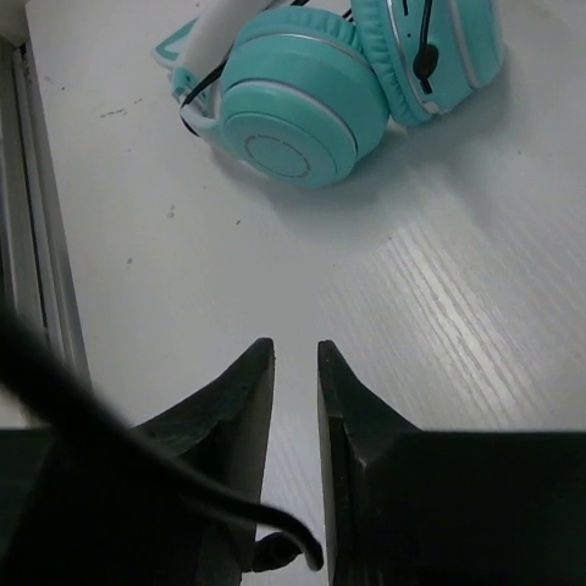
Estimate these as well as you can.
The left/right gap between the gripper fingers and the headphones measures 6 millimeters right.
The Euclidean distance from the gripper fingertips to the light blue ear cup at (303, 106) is 106 millimeters.
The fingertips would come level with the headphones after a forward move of 108 millimeters.
